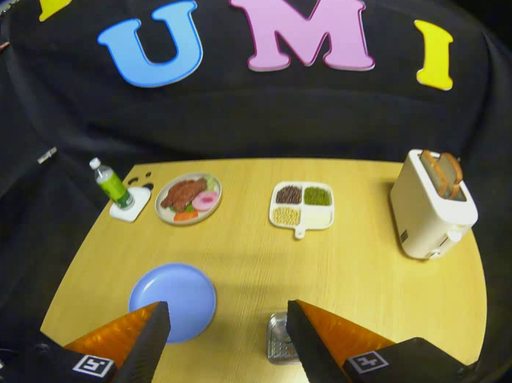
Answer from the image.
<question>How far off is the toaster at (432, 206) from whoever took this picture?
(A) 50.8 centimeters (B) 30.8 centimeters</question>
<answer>B</answer>
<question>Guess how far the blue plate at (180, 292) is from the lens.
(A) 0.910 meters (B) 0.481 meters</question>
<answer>B</answer>
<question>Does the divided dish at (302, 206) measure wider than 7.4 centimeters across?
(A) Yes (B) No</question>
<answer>A</answer>
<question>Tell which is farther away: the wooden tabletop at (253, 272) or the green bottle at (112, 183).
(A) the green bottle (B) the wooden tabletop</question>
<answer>A</answer>
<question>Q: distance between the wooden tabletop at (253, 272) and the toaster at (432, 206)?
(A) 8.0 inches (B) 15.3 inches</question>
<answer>B</answer>
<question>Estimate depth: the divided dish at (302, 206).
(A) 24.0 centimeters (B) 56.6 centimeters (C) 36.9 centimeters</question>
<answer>B</answer>
